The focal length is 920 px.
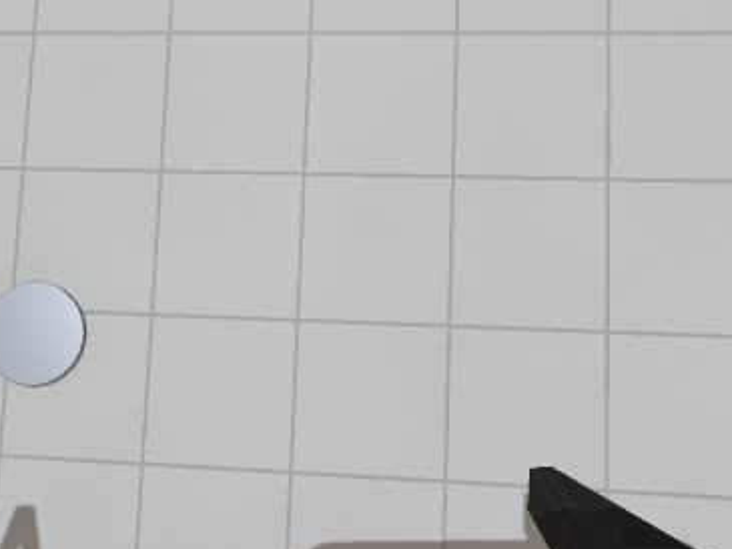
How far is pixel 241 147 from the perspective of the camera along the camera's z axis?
0.658 ft

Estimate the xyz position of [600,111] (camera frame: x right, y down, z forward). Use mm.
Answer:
(49, -34, 199)

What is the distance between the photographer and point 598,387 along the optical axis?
0.629ft

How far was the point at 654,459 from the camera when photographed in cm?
19.0

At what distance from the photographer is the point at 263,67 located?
0.664ft

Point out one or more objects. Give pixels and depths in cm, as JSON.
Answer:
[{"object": "coin", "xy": [35, 333], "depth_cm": 19.5}]

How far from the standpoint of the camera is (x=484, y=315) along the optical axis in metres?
0.194

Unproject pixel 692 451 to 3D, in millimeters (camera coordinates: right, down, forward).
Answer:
(64, 35, 190)

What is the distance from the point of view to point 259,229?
0.650 ft

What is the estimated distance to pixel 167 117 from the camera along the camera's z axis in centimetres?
20.2

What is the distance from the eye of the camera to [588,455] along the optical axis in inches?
7.49
